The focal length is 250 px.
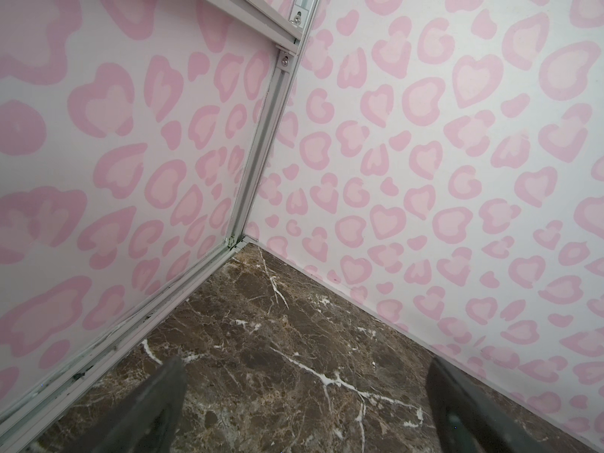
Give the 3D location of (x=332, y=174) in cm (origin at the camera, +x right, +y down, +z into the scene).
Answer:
(6.3, -10.0, 52.9)

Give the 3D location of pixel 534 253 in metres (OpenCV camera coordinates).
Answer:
(0.431, 0.046, 0.467)

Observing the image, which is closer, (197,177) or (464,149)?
(197,177)

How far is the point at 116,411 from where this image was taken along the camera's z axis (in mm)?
69

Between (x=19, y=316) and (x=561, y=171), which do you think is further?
(x=561, y=171)

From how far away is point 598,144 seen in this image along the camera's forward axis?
1.286 feet

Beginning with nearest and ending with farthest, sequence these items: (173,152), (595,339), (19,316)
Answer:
(19,316), (173,152), (595,339)

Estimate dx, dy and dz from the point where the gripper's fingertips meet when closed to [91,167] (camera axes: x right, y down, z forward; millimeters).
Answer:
(-205, -105, 153)

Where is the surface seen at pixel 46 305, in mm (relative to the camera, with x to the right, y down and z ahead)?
(-273, 79, 271)

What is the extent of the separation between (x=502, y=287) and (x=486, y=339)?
124mm

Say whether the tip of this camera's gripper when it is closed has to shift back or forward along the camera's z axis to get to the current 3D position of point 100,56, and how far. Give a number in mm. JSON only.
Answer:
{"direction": "forward", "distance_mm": 116}

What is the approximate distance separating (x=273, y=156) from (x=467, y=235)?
421 mm

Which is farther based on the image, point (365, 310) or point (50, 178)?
point (365, 310)

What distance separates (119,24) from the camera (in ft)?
0.692

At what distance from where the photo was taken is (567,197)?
425 mm

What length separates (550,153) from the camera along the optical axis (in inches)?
16.25

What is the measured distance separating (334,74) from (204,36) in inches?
9.78

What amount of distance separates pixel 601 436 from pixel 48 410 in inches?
38.70

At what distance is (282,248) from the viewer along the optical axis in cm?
62.8

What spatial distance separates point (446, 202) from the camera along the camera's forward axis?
1.583 ft

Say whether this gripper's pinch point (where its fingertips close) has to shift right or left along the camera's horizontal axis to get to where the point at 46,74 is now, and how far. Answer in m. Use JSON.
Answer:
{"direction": "left", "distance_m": 0.186}

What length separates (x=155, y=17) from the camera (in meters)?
0.234

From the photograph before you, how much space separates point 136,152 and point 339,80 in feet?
1.169

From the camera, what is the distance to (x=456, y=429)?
3.10 inches

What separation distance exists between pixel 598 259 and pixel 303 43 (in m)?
0.626

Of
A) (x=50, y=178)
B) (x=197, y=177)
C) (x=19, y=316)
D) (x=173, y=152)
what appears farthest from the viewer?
(x=197, y=177)

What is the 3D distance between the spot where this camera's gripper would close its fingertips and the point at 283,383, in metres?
0.325
